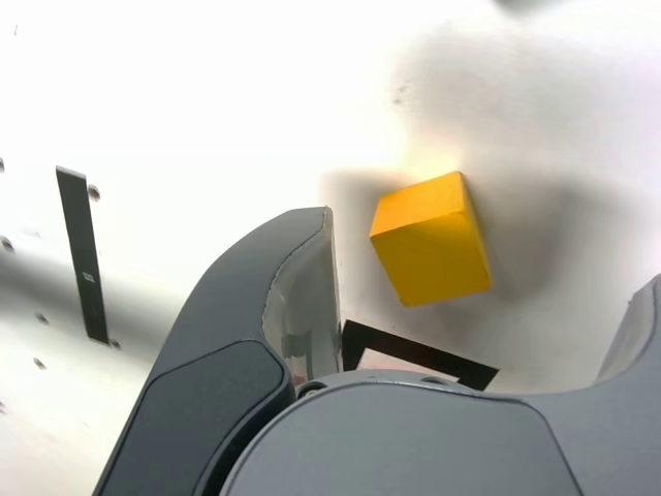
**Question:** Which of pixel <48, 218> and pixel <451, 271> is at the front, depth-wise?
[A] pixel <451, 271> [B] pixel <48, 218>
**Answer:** [A]

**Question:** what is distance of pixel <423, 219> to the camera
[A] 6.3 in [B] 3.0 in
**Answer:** [A]

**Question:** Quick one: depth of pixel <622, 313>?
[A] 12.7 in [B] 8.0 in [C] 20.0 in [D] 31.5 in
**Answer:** [B]

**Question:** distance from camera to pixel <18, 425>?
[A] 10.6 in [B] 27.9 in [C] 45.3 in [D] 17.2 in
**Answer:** [D]

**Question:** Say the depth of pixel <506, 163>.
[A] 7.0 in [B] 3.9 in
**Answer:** [A]

